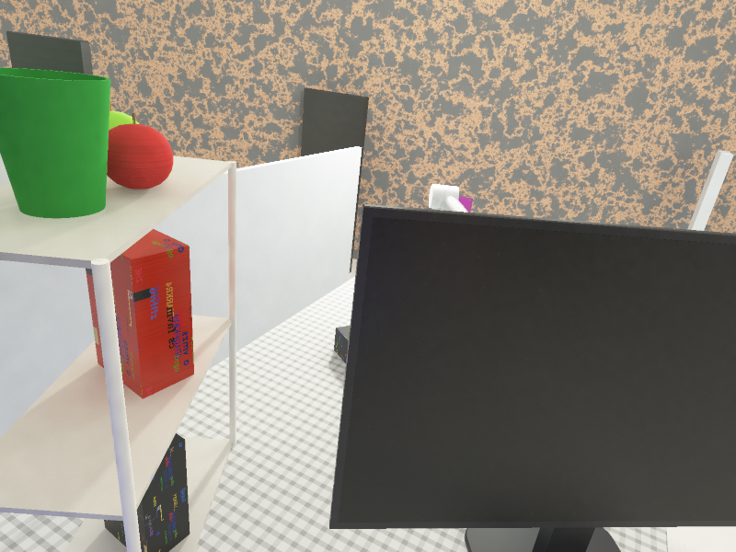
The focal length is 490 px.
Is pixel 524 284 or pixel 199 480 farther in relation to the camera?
pixel 199 480

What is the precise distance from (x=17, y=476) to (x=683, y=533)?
211.4 centimetres

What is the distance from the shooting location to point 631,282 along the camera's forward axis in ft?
1.54

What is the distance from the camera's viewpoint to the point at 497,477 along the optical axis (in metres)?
0.56

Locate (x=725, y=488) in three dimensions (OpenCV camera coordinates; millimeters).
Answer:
(434, 258, 600)

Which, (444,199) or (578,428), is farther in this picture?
(444,199)

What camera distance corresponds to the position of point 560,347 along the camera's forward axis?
0.49 meters

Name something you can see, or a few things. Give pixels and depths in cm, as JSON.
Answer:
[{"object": "cup", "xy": [55, 140], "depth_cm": 35.4}, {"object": "box", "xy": [151, 313], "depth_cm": 51.5}]

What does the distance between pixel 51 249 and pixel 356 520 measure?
426 millimetres

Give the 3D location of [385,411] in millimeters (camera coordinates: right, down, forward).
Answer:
(17, 138, 503)

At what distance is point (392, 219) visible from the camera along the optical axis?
1.379 ft

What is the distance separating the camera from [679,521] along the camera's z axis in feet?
2.02

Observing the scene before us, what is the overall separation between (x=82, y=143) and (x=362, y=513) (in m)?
0.46

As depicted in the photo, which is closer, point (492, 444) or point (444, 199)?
point (492, 444)

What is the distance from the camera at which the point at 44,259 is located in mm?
318

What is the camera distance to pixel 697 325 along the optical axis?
496mm

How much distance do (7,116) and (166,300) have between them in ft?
0.76

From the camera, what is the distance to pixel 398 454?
1.733 feet
